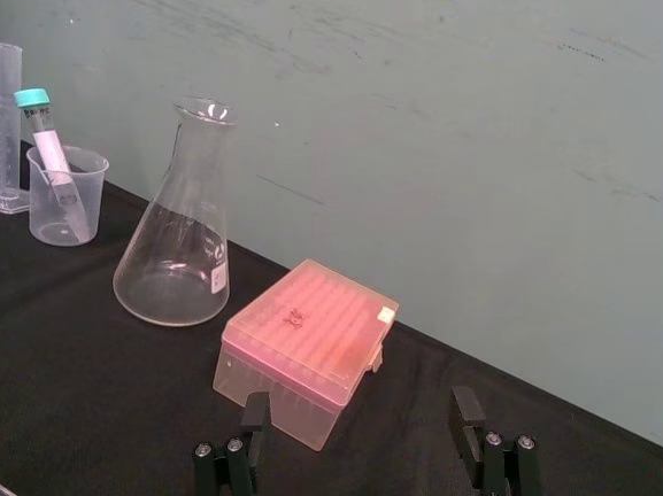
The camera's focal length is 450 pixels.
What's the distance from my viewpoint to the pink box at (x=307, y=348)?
26.8cm
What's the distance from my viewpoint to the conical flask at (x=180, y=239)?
30.2cm
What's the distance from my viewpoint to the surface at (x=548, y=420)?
36.6cm
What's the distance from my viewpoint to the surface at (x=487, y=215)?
59.3cm
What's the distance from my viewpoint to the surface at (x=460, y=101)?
56.1cm
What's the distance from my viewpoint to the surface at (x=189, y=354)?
30.5cm
